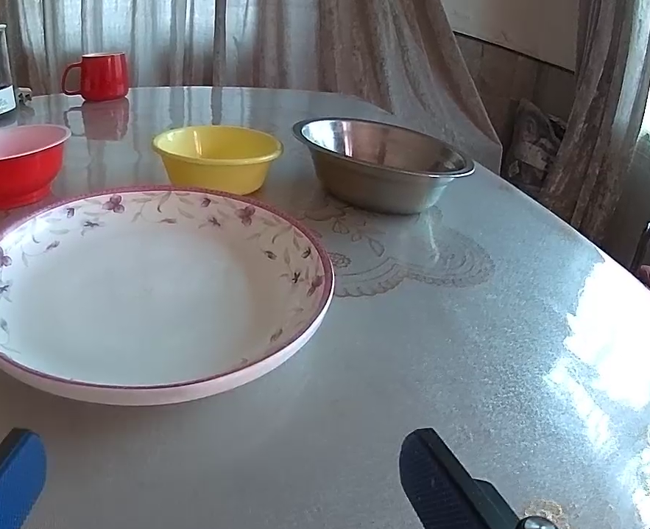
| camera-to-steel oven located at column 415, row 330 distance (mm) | No steel oven in this image. |
| pixel column 335, row 254 vs the table located at column 492, row 344 nearer | table located at column 492, row 344 |
| pixel column 576, row 171 to pixel column 213, row 277 straight line (mm) | 2335 |
| the red bowl depth (mm) | 293 |
| pixel of the purple-rimmed plate | column 148, row 292 |
